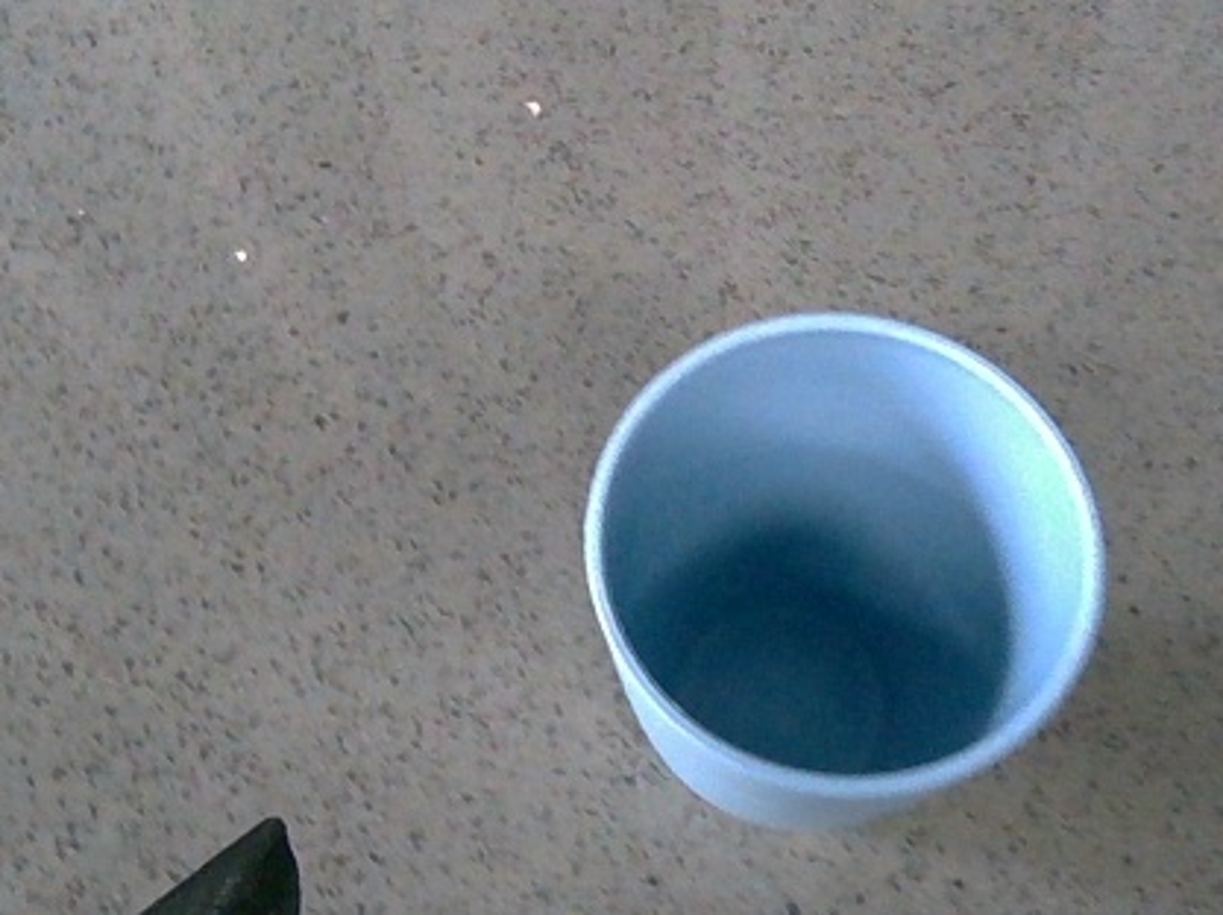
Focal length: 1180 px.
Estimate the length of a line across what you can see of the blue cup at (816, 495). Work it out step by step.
True size: about 7.9 cm
Opposite edges: (745, 328), (941, 786)
Size in the image = sqrt((941 - 745)^2 + (786 - 328)^2) = 498 px
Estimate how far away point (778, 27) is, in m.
0.352
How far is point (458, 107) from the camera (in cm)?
34.1
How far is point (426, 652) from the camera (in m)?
0.281
